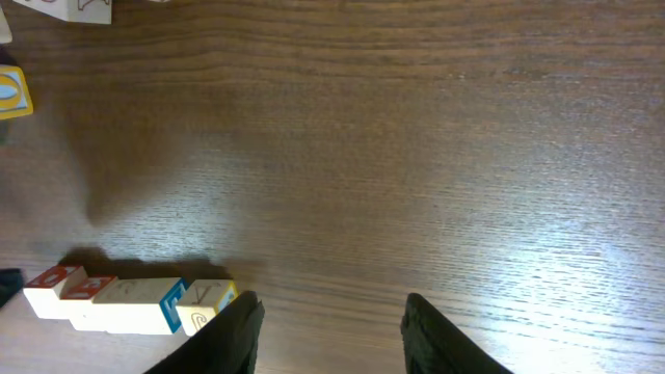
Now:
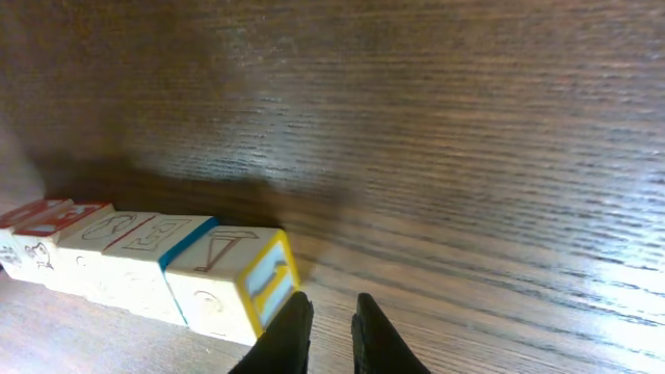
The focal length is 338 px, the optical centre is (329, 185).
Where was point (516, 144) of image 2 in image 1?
[329, 241]
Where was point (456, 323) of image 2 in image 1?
[324, 314]
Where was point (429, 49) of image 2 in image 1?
[293, 209]
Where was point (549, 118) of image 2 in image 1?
[337, 232]
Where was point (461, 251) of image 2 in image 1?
[319, 282]
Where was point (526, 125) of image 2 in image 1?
[331, 234]
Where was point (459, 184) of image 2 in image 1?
[313, 255]
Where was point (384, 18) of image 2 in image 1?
[276, 198]
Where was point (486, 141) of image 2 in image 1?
[319, 240]
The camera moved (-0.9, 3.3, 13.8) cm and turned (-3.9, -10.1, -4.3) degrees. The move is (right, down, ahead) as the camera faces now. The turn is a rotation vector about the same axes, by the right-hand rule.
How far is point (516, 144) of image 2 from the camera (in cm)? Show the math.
Same point in image 1: (329, 241)
Lens distortion: small
Without the rotation = (329, 241) rotated by (3.9, 10.1, 4.3) degrees = (386, 220)
Shift in x = 386 - 516 = -130 px
Pixels from centre = 386 - 329 = 57 px
Depth = (focal length * move right - pixels from centre * move ahead) / shift = (338 * (-0.9) - 57 * 13.8) / (-130) = (-304.2 - 786.6) / (-130) = -1090.8 / (-130) = 8.4 cm
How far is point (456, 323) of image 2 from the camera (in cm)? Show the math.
Same point in image 1: (324, 314)
Lens distortion: small
Without the rotation = (324, 314) rotated by (3.9, 10.1, 4.3) degrees = (375, 291)
Shift in x = 375 - 456 = -81 px
Pixels from centre = 375 - 329 = 46 px
Depth = (focal length * move right - pixels from centre * move ahead) / shift = (338 * (-0.9) - 46 * 13.8) / (-81) = (-304.2 - 634.8) / (-81) = -939 / (-81) = 11.6 cm
